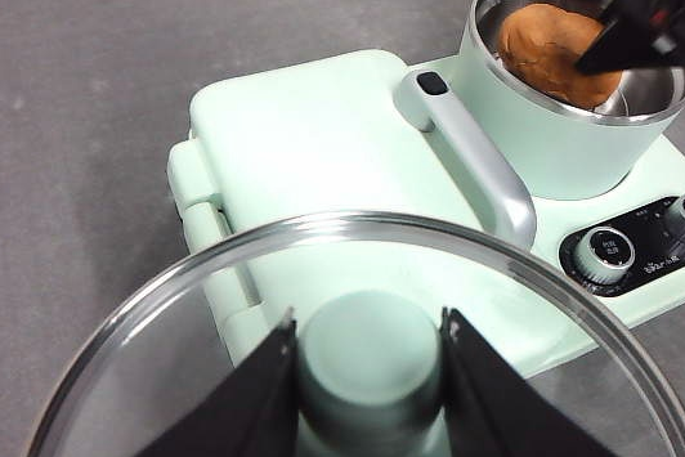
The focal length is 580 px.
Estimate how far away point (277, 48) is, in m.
0.565
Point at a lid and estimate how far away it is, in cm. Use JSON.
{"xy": [90, 421], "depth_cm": 14.6}
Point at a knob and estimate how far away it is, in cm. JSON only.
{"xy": [605, 251], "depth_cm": 37.7}
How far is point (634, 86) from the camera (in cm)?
44.0
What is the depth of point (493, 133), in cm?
40.1
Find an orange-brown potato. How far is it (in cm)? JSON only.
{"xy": [542, 39], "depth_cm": 40.2}
